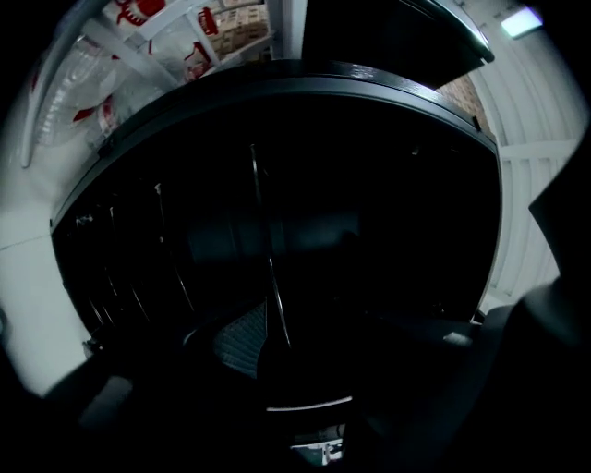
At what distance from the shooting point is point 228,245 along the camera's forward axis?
0.378 metres

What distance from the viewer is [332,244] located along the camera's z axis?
15.67 inches

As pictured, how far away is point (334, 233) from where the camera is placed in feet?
1.289

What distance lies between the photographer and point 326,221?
0.385 metres

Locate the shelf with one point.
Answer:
(271,268)

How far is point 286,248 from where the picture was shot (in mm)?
386

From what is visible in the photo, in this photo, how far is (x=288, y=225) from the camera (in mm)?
378
